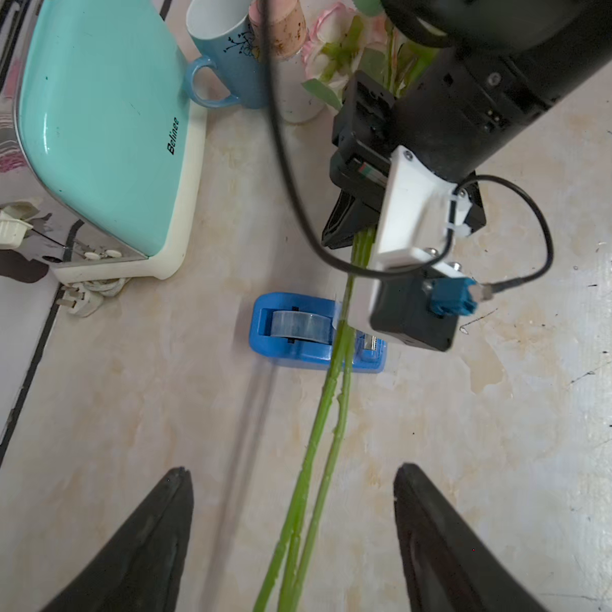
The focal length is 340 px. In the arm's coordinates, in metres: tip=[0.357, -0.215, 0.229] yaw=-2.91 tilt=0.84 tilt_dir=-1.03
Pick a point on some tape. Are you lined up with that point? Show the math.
Tape: at (287, 329)
Going straight down, the gripper lands at: (370, 437)
Offset right in the image ~ -0.051 m
Offset up in the image ~ 0.079 m
Image right, in the arm's axes = (cos(yaw), sin(yaw)) = (cos(-2.91), sin(-2.91)) = (-0.973, -0.230)
Image up, in the arm's axes = (-sin(yaw), cos(yaw)) = (0.230, -0.973)
Move = offset right * image right + offset up * image up = -0.051 * (-0.973, -0.230) + 0.079 * (0.230, -0.973) = (0.068, -0.065) m
Goal = tip + move = (0.357, -0.215) + (0.068, -0.065) = (0.425, -0.280) m
Distance to move = sqrt(0.068**2 + (-0.065)**2) = 0.094 m
Lined up (within 0.02 m)? 0.094 >= 0.02, so no
